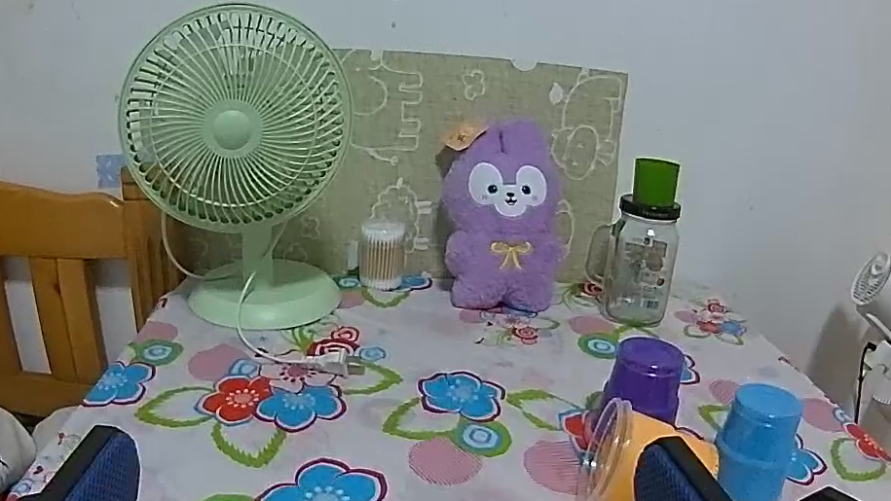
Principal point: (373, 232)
[request] Estimate where the green fan is relative to the camera in 3D, returning x, y, z in mm with axes x right, y forward, z up.
[reply] (-131, 502, 132)
[request] Taking the camera as the origin, where is the purple plush toy? Express it as x, y, z in mm along x right, y forward, z up.
[reply] (139, 673, 87)
